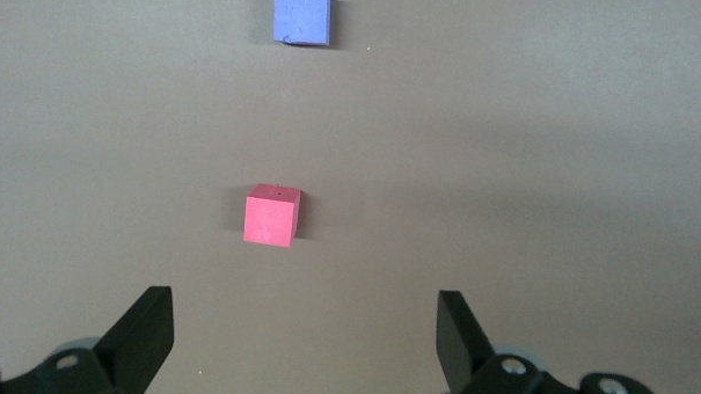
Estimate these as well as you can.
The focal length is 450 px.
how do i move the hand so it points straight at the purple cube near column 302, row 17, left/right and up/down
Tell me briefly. 1.0 inches to the left and 7.0 inches up.
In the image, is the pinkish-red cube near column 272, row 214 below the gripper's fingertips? No.
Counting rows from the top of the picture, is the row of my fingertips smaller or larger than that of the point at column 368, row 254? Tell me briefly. The row number is larger for the fingertips.
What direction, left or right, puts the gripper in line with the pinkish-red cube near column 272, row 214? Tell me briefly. Going by the photo, left.
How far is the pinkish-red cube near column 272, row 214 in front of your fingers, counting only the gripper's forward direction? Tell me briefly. 15.2 inches ahead.
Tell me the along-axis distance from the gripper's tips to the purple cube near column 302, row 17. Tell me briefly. About 14.3 inches along the axis.
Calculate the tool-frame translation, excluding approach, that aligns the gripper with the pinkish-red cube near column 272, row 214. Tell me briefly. Move 2.6 inches to the left and 2.2 inches down.
